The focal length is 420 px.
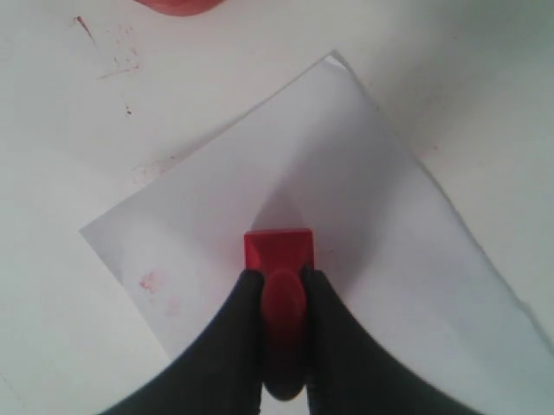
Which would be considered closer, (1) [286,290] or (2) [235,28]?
(1) [286,290]

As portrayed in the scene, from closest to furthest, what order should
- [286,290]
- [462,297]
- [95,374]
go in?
[286,290] → [462,297] → [95,374]

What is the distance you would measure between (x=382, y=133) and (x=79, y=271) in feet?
0.403

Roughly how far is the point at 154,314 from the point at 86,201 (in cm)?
4.9

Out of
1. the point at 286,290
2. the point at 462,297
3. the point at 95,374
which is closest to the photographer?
the point at 286,290

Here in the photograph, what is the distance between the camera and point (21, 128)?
164 mm

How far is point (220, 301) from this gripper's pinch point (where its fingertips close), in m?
0.043

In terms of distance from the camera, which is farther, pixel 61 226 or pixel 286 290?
pixel 61 226

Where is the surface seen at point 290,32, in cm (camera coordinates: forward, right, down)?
(14.8, 0.5, -5.4)

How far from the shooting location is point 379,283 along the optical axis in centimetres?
14.7

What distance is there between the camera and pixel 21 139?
16.4cm

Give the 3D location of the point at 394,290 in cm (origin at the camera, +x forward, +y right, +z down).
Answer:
(14.7, 4.1, 3.5)

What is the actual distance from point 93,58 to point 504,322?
0.560ft

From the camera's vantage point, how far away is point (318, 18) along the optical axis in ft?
0.481

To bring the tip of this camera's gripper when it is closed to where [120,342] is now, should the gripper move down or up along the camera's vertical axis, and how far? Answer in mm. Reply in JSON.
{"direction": "down", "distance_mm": 27}

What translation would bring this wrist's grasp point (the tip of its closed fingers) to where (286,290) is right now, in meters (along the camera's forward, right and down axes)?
(-0.019, 0.001, -0.008)

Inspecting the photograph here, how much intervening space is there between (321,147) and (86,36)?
0.096m

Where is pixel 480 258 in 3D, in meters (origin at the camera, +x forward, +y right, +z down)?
(0.142, 0.068, 0.023)

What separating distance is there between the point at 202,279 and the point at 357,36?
4.00 inches

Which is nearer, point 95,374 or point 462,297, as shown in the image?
point 462,297

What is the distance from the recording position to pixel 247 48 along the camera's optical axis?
0.150 m

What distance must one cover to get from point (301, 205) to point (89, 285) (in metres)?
0.086

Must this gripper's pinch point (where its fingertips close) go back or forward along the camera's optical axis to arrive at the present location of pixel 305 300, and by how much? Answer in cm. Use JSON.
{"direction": "back", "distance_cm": 2.2}

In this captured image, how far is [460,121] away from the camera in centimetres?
14.2

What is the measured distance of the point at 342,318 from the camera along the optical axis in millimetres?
89

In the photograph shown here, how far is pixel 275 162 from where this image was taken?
15.1cm

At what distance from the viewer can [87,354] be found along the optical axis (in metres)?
0.164
